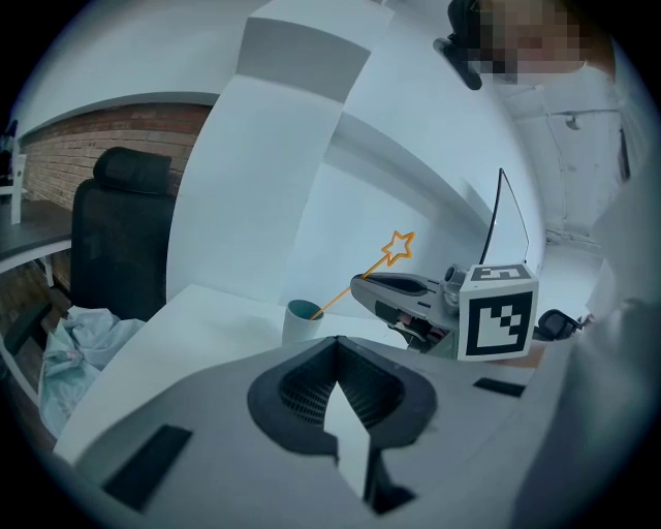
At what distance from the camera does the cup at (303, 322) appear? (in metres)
Maybe 0.276 metres.
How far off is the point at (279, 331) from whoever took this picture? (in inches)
I'd say 14.9 inches.
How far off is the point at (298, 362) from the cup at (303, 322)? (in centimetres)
Estimated: 22.0 centimetres.
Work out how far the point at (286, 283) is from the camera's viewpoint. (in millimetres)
I'd say 659 millimetres.
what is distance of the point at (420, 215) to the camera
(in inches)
29.6 inches from the camera.
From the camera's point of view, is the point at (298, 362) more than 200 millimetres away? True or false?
False.
